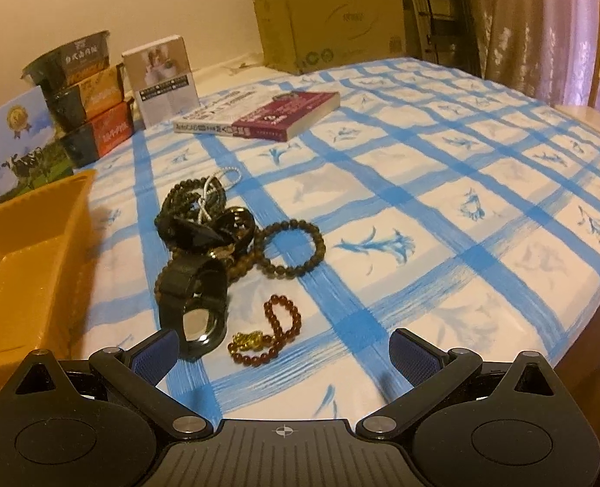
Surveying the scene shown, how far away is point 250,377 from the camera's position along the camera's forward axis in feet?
0.621

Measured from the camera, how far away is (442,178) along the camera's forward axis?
0.343 m

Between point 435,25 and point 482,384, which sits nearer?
point 482,384

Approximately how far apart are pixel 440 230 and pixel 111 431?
285 millimetres

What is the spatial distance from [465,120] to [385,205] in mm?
316

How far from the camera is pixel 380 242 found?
0.271m

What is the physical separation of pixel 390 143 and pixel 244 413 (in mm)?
379

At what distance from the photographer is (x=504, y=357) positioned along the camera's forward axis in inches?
6.88

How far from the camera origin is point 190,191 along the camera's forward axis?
1.263 ft

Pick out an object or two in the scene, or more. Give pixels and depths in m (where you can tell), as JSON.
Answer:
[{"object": "small white box", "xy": [162, 78], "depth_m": 0.598}, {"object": "book", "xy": [267, 113], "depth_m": 0.512}, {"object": "black watch", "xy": [196, 300]}, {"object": "blue-checked cloth", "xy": [436, 196], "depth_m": 0.315}, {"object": "gold charm", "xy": [250, 341], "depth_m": 0.205}, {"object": "brown bead bracelet", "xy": [293, 247]}]

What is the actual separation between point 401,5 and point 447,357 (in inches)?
44.00

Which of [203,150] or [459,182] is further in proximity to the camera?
[203,150]

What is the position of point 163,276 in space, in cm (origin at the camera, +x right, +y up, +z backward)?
(-9.0, -2.2, -20.1)

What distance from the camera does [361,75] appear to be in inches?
29.54

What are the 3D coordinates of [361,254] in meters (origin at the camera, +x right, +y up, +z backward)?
(0.050, -0.009, -0.263)

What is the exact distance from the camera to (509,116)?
0.500 m

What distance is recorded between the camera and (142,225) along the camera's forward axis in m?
0.340

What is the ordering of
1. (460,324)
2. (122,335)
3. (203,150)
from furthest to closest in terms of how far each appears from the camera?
(203,150)
(122,335)
(460,324)
